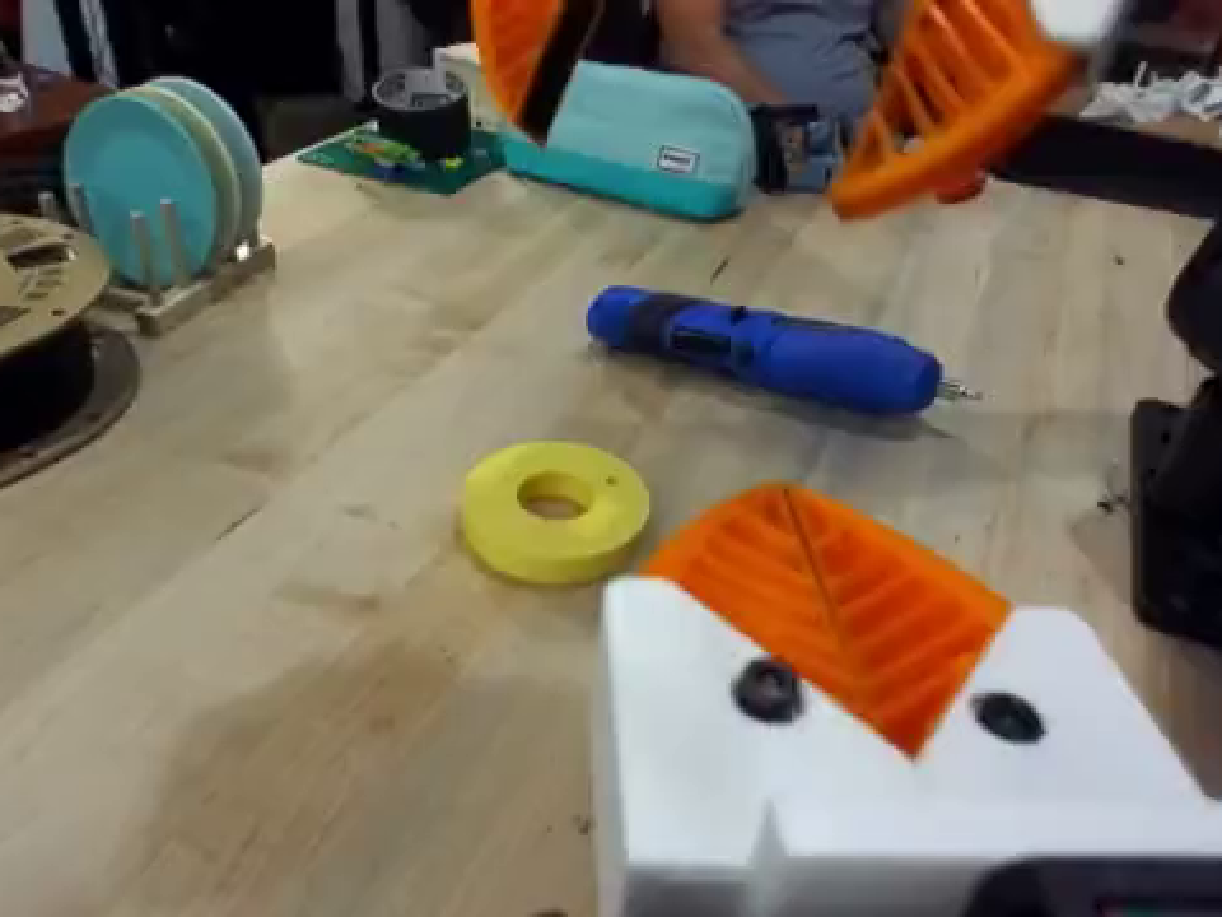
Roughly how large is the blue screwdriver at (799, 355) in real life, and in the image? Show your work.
Real size ≈ 23.9 cm
Endpoints: (590, 305), (979, 398)
Size in the image = sqrt((979 - 590)^2 + (398 - 305)^2) = 400 px
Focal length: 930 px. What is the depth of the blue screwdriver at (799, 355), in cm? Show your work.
Distance from the camera = focal length * real size / size in the image = 930 * 23.9 / 400 = 55.6 cm
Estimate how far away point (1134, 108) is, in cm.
151.1
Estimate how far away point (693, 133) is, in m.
0.743
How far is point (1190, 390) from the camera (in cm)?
57.1
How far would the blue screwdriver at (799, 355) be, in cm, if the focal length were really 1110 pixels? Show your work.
Distance from the camera = focal length * real size / size in the image = 1110 * 23.9 / 400 = 66.3 cm
